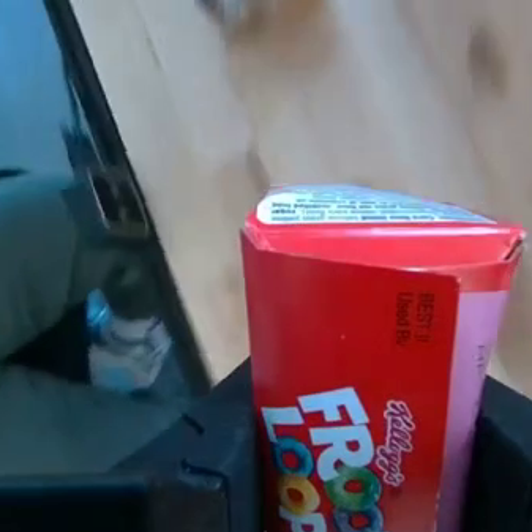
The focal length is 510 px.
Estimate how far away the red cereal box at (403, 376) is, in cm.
7.0
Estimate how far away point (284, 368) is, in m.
0.070
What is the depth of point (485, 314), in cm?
6.6
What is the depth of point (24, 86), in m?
0.422
